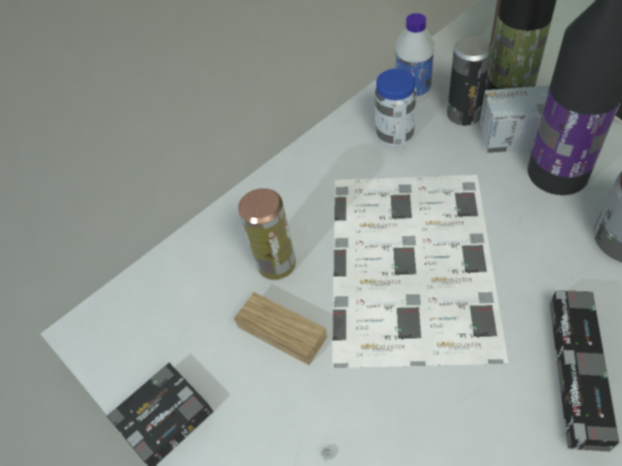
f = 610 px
Estimate depth: the box at (582, 373).
A) 56.0 inches
B) 25.9 inches
C) 121.4 inches
D) 11.9 inches
B) 25.9 inches
Give me the depth of the can at (267, 233).
A) 15.9 inches
B) 28.5 inches
B) 28.5 inches
Checking: how far is the point at (588, 88) from my camera right now?
A) 13.6 inches
B) 27.2 inches
B) 27.2 inches
